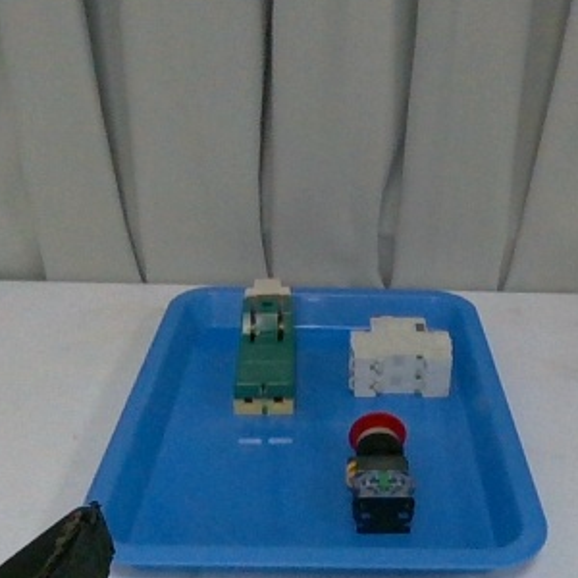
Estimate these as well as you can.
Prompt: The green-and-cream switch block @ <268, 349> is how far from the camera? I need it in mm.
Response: Its depth is about 591 mm.

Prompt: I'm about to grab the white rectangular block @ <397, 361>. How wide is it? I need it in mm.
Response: Best guess: 75 mm.

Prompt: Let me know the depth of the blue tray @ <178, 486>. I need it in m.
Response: Roughly 0.494 m from the viewpoint.

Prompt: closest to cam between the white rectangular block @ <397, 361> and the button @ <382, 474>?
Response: I'd say the button.

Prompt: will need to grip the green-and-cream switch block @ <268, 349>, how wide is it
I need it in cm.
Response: Just about 4.3 cm.

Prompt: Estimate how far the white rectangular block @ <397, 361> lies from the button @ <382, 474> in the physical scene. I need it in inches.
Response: About 5.3 in.

